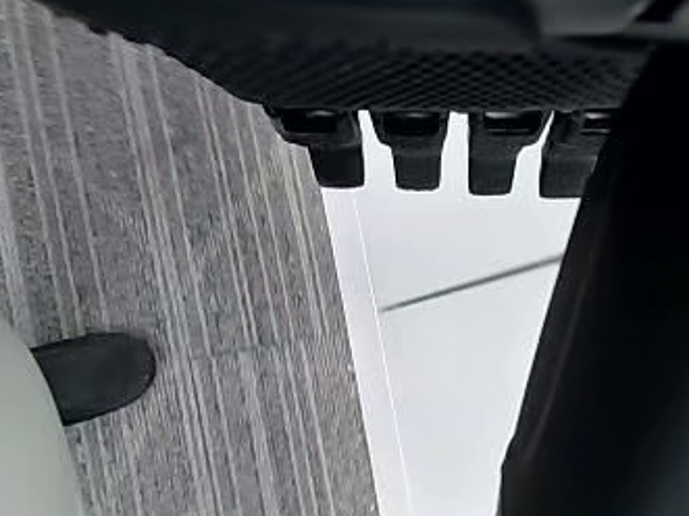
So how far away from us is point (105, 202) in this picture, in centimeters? About 61.4 cm
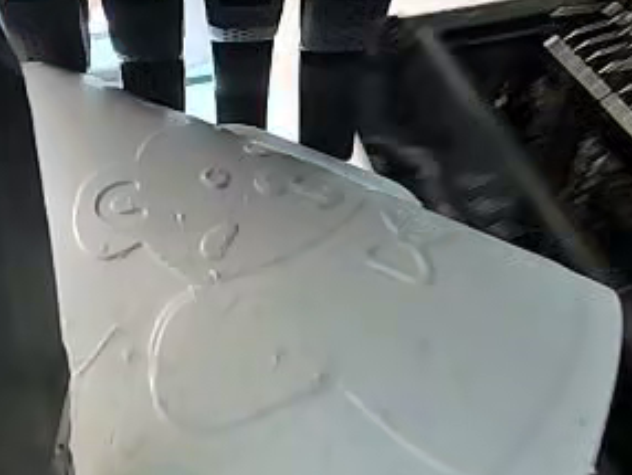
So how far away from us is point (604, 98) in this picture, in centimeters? About 56.5 cm
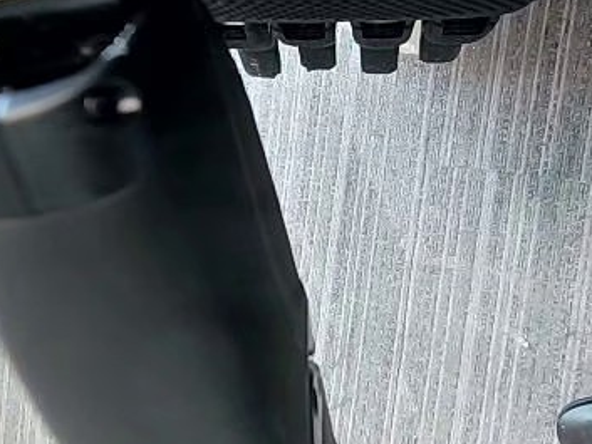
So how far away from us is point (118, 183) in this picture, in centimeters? About 5.0 cm
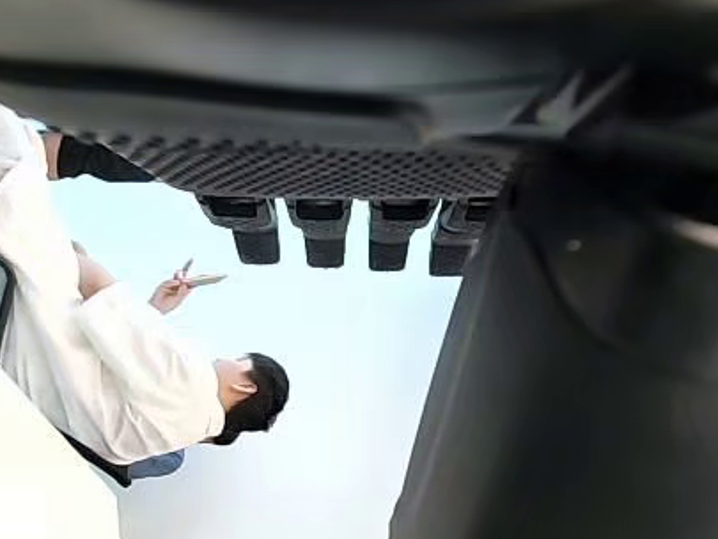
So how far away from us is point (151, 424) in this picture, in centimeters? About 117.1 cm
